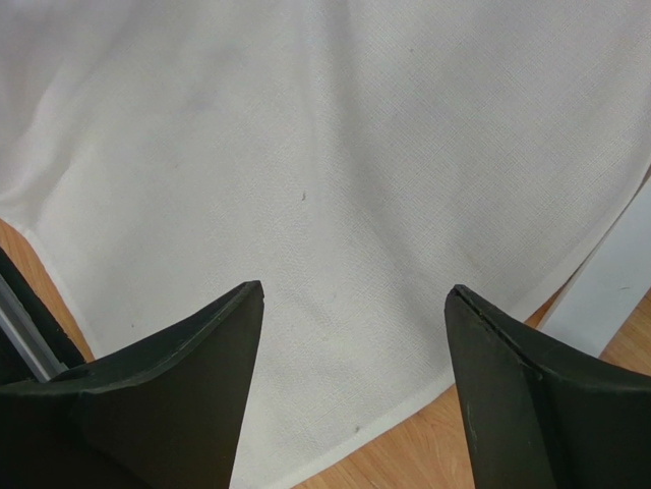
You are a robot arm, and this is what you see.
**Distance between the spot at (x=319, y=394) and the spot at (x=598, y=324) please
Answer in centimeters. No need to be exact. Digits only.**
17

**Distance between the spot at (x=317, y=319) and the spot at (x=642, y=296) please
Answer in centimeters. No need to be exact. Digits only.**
18

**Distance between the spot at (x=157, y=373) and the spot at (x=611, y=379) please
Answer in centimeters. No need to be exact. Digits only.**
7

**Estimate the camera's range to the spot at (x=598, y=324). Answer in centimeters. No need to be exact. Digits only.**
21

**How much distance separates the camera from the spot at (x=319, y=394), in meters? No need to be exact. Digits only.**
0.28

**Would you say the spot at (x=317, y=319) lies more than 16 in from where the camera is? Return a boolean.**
False

